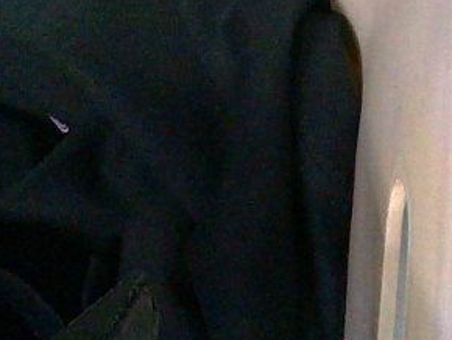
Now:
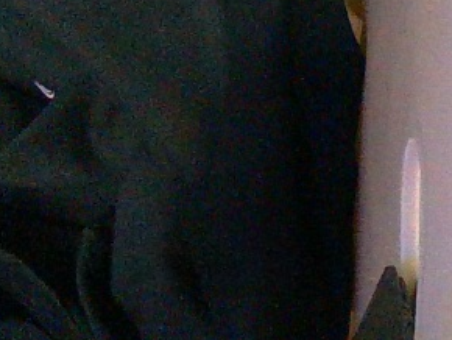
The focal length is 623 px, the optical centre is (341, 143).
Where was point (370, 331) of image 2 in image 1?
on the gripper
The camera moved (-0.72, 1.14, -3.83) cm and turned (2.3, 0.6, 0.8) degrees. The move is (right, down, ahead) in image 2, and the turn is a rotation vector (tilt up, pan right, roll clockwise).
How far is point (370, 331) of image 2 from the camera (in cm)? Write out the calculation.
Same point in image 1: it moves with the camera, so can't triangulate
Depth by eye ≈ 7.9 cm
